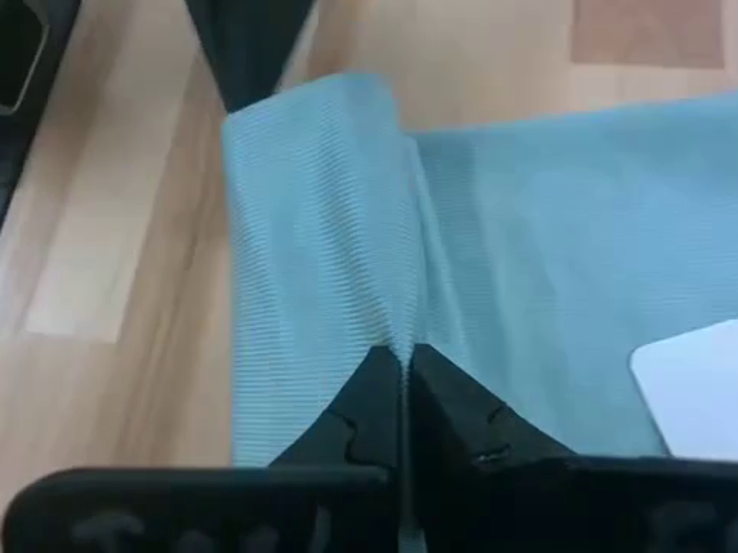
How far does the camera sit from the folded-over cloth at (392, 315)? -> I'd estimate 11.7 cm.
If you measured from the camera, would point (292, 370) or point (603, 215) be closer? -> Point (292, 370) is closer to the camera.
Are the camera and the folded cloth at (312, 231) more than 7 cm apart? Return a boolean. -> True
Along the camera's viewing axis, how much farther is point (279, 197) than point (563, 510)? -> I'd say 9.5 cm.
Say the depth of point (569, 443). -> Its depth is about 13.2 cm.
